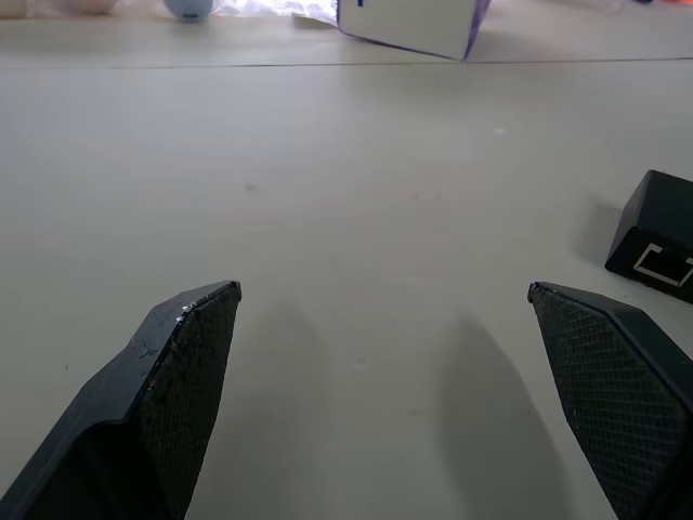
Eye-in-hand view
Tell me how far it is between point (208, 451) and point (687, 299). Report lengths in centimeters.
Answer: 13.9 cm
Distance of point (208, 451) from the lens, in centimeters?
Answer: 7.5 cm
Could you work out the distance between point (479, 419) and point (513, 399), in centimeters?
Answer: 1.0 cm
Estimate the distance between the camera and point (192, 387). Report lengths in centimeters.
Answer: 7.1 cm
How much distance separates the camera from point (565, 238), in centimeters?
Answer: 14.3 cm
